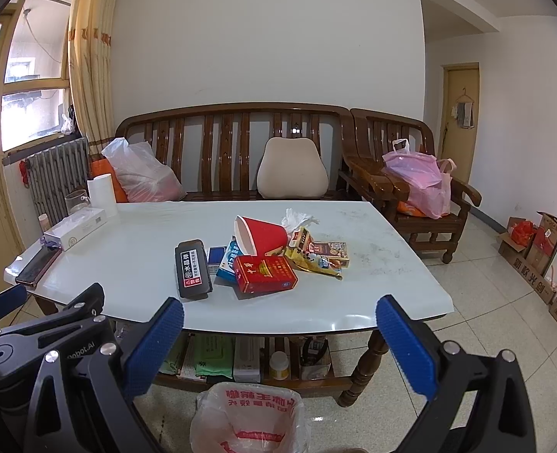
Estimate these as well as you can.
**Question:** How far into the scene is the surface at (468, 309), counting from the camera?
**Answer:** 0.885 m

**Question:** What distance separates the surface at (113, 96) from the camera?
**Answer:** 1.276 m

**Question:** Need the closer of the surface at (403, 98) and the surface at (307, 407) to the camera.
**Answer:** the surface at (307, 407)

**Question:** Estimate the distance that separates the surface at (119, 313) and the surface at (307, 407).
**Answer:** 0.623 m

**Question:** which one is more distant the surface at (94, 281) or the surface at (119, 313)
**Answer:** the surface at (94, 281)

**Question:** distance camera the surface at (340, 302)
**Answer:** 0.336 m

